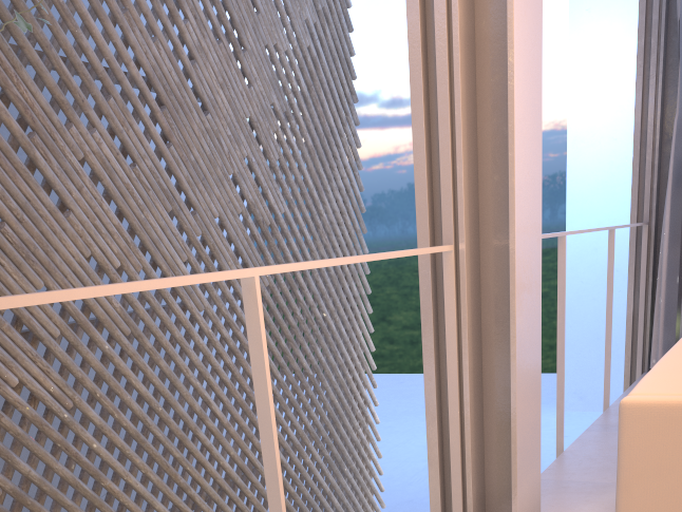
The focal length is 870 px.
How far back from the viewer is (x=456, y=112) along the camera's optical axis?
1.42 metres

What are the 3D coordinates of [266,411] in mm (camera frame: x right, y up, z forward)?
(-80, -155, 929)

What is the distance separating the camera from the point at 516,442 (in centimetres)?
139

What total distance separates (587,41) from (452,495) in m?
8.48

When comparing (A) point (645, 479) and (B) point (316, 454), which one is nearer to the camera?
(A) point (645, 479)

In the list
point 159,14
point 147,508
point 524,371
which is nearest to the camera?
point 524,371

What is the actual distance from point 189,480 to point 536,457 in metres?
4.23

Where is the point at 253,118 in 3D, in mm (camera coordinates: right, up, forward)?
(-369, 537, 4255)

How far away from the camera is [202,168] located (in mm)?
3778

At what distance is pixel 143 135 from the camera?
340cm

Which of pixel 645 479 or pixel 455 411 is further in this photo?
pixel 455 411

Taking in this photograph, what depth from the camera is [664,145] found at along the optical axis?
313 centimetres

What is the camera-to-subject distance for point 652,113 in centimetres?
308

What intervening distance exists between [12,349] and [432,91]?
1.64 m

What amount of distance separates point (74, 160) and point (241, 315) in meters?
1.13

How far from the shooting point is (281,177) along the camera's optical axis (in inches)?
176

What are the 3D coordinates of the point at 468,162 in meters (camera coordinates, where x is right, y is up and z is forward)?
(0.19, 0.13, 1.44)

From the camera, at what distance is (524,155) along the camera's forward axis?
4.68ft

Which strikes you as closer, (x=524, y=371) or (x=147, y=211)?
(x=524, y=371)

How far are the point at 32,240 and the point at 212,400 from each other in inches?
43.5

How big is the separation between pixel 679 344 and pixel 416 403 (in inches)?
378

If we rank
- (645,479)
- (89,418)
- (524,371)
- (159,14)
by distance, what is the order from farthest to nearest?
(159,14), (89,418), (524,371), (645,479)

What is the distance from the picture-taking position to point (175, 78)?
367 centimetres
